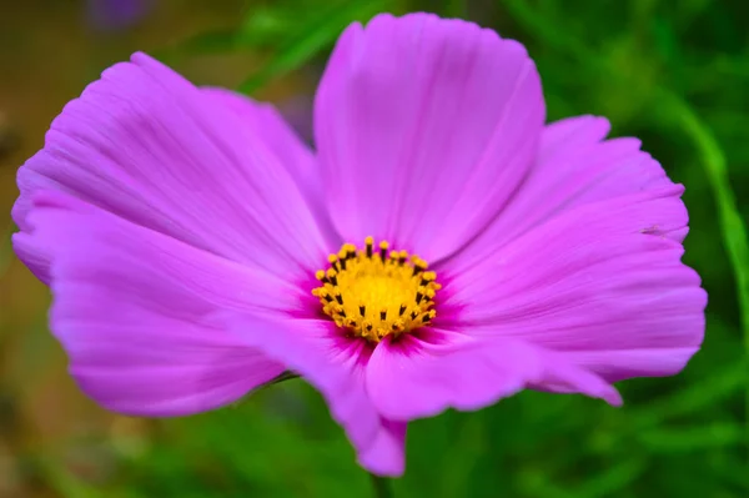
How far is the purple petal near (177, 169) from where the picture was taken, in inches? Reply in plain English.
The purple petal near (177, 169) lies at roughly 5.3 inches from the camera.
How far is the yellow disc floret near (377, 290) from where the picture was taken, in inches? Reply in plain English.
The yellow disc floret near (377, 290) lies at roughly 5.7 inches from the camera.
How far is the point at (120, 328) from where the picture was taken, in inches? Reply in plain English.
The point at (120, 328) lies at roughly 4.4 inches from the camera.
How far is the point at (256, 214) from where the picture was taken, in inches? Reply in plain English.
The point at (256, 214) lies at roughly 5.7 inches from the camera.
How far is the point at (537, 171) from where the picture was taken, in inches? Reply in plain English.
The point at (537, 171) lies at roughly 5.7 inches from the camera.
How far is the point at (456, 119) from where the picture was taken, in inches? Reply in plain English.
The point at (456, 119) lies at roughly 5.7 inches from the camera.
